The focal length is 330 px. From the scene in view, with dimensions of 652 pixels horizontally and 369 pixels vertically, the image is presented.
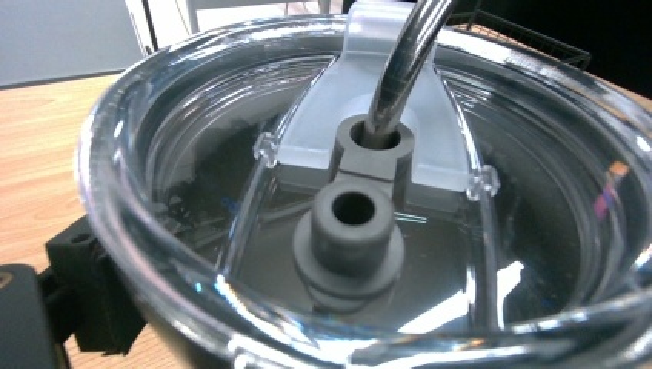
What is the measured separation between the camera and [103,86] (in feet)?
1.187

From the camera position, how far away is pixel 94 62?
1457mm

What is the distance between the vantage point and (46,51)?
135.6 centimetres

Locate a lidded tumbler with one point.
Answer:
[362, 200]

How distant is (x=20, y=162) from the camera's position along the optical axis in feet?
0.889

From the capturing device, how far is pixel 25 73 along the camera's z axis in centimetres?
136.9

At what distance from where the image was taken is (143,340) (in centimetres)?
17.9

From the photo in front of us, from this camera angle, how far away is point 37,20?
1.283 m

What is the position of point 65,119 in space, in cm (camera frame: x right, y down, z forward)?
(-24.9, -6.3, 31.6)

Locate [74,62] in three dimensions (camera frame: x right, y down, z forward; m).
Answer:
(-1.081, -0.527, 1.423)

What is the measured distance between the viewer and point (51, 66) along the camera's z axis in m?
1.395
